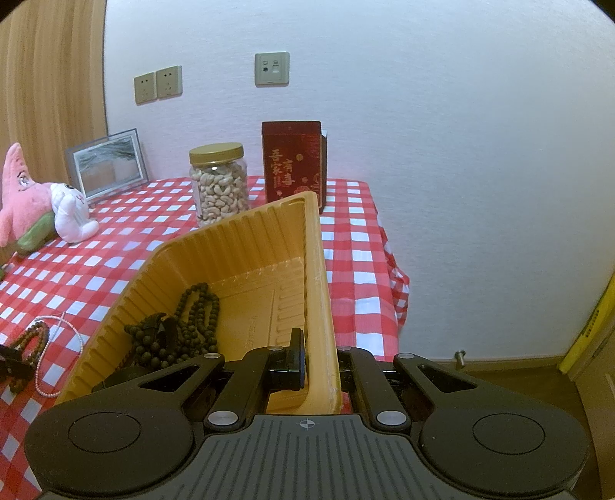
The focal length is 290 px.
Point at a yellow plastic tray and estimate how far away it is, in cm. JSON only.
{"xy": [238, 253], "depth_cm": 29.4}
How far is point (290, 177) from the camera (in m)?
0.484
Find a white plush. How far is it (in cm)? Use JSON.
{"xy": [73, 215], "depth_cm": 40.7}
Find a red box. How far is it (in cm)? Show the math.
Location: (291, 162)
Endpoints: (263, 166), (326, 166)
Size in the image = 326 − 263 = 63 px
True size ≈ 11.1 cm
Distance = focal length × true size ÷ size in the image = 290 × 11.1 ÷ 63 = 51.1 cm
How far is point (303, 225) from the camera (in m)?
0.279
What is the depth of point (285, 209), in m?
0.274
